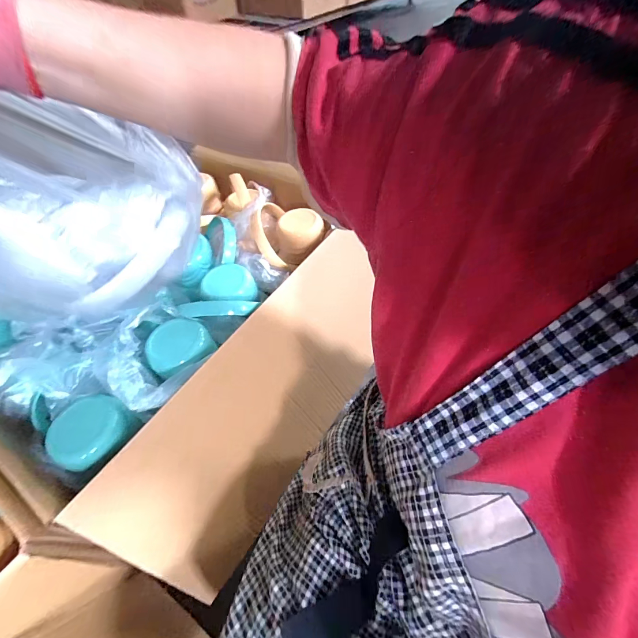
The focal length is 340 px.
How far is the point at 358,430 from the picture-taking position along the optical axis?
0.434 meters

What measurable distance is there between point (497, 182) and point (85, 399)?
1.826 ft

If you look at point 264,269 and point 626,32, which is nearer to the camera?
point 626,32

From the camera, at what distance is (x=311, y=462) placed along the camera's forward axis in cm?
40.2

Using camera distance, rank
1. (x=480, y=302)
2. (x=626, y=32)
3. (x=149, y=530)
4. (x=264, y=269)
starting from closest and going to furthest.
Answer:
1. (x=626, y=32)
2. (x=480, y=302)
3. (x=149, y=530)
4. (x=264, y=269)

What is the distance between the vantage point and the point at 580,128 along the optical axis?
5.19 inches

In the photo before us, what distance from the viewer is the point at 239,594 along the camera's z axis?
342mm

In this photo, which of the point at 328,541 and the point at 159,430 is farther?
the point at 159,430

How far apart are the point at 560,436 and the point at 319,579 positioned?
0.275 m

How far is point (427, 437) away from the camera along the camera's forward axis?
0.211 m

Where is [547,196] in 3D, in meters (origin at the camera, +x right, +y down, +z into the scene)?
(0.097, -0.052, 0.144)

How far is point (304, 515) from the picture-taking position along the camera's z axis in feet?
1.223

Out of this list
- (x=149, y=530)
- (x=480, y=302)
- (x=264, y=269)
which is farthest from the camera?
(x=264, y=269)

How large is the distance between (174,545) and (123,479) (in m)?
0.119

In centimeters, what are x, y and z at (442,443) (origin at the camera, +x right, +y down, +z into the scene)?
(7.4, 7.5, 20.3)

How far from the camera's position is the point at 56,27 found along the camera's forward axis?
0.186 meters

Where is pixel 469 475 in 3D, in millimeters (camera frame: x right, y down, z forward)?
(86, 89, 192)

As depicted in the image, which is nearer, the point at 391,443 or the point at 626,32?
the point at 626,32

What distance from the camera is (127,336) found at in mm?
476

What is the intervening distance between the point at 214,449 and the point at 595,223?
0.503 meters

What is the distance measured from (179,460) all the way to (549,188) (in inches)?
19.64

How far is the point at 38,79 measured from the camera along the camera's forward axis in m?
0.200

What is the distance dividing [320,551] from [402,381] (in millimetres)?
216
